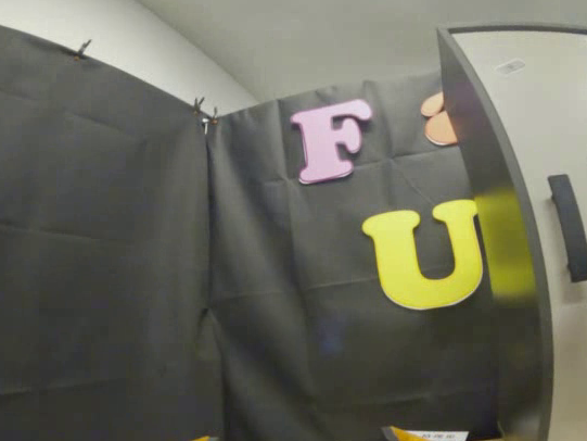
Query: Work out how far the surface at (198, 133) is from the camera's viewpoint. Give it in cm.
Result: Estimated at 136.4cm.
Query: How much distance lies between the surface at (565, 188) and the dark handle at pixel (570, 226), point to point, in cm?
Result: Estimated: 6.2cm.
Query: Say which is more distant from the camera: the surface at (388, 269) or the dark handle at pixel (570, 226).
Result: The surface at (388, 269).
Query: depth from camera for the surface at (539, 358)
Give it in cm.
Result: Roughly 34.9cm.
